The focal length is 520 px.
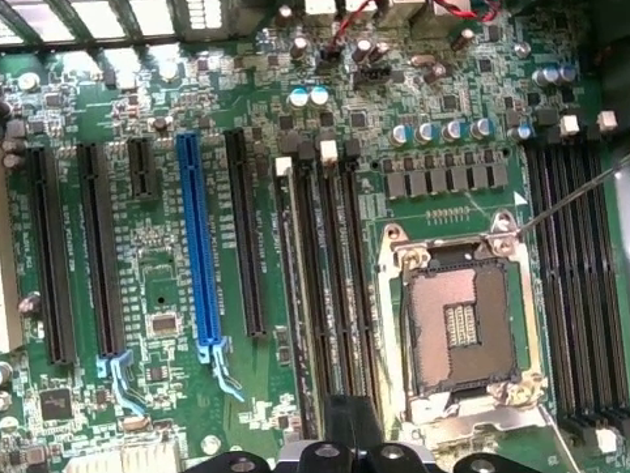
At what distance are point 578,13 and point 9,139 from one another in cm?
27.4

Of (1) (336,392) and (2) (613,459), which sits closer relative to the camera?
(1) (336,392)

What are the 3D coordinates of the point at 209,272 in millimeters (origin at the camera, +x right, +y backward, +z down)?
(-44, -217, 15)

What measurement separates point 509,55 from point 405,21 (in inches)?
2.25

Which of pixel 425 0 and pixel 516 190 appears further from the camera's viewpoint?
pixel 516 190

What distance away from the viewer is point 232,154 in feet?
0.72

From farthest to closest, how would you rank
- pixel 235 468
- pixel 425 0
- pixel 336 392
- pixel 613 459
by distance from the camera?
1. pixel 613 459
2. pixel 336 392
3. pixel 425 0
4. pixel 235 468

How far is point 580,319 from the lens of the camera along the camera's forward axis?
0.835 feet

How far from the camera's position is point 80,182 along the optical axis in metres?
0.21

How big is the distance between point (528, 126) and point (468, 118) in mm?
31

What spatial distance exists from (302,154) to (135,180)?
0.231 ft

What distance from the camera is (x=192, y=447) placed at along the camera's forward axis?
0.23 meters

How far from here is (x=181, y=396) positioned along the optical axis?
0.739 feet

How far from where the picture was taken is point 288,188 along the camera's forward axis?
0.752 feet

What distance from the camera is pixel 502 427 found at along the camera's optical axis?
23.6 cm

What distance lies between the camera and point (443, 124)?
244 millimetres

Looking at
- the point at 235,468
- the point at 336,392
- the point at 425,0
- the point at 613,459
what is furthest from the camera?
the point at 613,459

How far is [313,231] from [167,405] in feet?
0.32

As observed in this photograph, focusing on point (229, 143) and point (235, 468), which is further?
point (229, 143)

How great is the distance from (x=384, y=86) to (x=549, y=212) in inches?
3.65

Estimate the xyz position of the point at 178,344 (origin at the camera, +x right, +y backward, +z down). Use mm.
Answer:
(-60, -225, 47)

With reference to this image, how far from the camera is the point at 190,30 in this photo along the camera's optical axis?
21.3 centimetres

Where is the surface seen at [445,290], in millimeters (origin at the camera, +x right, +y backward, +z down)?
(61, -242, 25)
